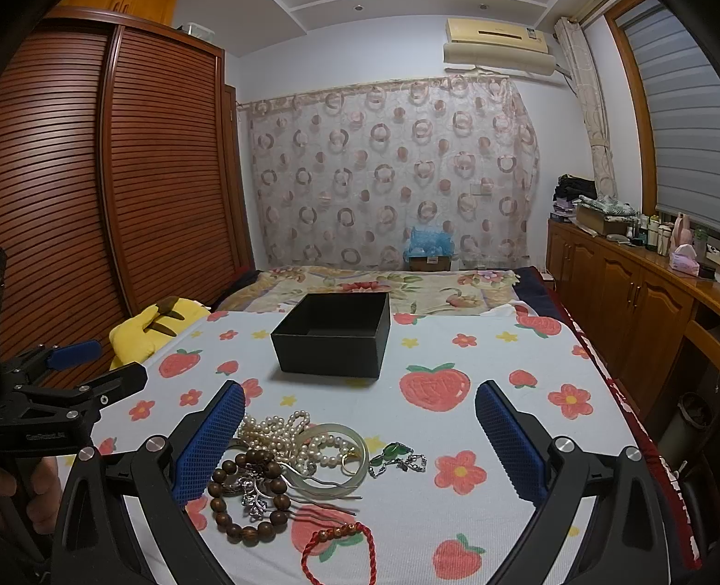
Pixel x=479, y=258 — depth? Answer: The depth is 2074 mm.
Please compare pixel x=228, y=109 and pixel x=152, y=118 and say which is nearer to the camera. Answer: Pixel x=152, y=118, it seems.
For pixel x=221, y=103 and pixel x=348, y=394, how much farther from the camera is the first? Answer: Looks like 828 mm.
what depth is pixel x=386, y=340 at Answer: I'd say 385 mm.
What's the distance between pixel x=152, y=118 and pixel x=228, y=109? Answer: Approximately 1409 mm.
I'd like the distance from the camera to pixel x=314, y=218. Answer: It's roughly 2255 mm from the lens.
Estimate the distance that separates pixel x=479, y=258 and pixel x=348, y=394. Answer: Roughly 2041 mm in a straight line.
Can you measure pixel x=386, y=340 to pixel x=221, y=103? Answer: Around 1510 mm.
